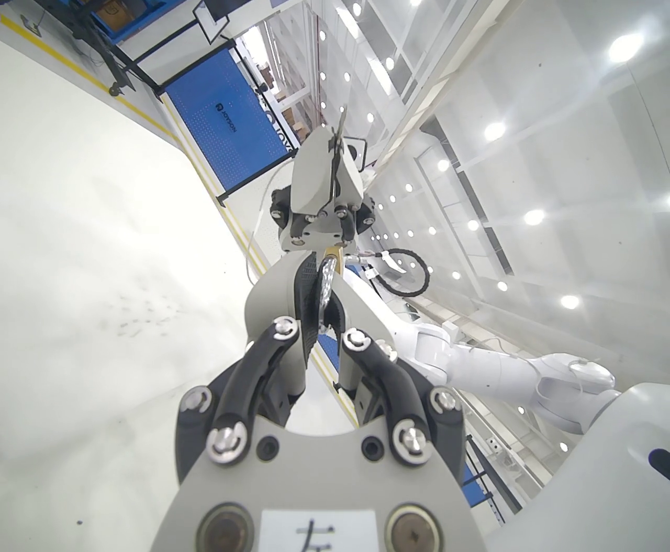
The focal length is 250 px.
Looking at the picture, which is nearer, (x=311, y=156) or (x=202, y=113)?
(x=311, y=156)

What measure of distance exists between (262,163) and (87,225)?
317.7 centimetres

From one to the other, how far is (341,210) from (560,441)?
7.633 metres

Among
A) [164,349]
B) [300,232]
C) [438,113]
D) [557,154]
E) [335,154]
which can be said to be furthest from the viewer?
[438,113]

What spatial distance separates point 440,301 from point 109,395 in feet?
26.071

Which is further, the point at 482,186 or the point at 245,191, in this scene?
the point at 482,186

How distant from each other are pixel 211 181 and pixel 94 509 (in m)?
3.474

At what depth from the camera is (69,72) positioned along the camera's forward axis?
142.7 cm

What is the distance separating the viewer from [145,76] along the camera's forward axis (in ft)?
8.436

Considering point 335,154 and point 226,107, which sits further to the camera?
point 226,107

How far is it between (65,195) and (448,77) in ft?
17.075

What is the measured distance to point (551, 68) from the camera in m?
2.673

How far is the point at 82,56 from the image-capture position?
164.3cm

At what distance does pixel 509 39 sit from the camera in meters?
2.841

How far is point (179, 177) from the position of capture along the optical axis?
525 mm

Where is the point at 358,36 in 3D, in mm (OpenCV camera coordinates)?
(609, -4440, 4375)

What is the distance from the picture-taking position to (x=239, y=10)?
2369 mm

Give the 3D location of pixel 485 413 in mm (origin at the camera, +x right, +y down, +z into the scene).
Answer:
(3664, 3145, 5516)

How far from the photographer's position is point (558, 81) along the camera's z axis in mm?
2704

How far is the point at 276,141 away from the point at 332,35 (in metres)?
3.796

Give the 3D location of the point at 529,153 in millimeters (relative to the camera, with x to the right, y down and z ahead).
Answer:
(3018, -1814, 3498)

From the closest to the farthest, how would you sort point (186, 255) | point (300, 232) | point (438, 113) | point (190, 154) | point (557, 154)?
1. point (300, 232)
2. point (186, 255)
3. point (190, 154)
4. point (557, 154)
5. point (438, 113)

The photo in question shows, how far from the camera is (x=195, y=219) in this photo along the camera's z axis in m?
0.502
